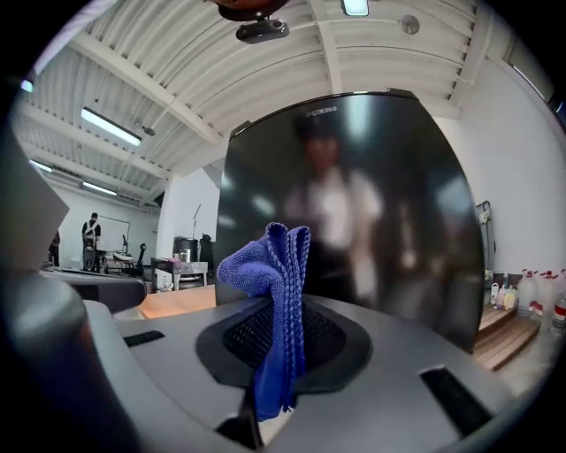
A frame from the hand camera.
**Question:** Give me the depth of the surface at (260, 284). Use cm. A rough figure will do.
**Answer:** about 9 centimetres

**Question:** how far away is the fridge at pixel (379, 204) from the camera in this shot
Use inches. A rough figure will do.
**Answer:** about 5 inches

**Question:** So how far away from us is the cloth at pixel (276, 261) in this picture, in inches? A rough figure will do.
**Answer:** about 4 inches

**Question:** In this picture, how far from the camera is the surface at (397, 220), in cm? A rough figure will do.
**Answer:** about 12 centimetres

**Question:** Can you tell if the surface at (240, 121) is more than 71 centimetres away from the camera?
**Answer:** yes

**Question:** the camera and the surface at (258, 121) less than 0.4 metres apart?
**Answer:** yes

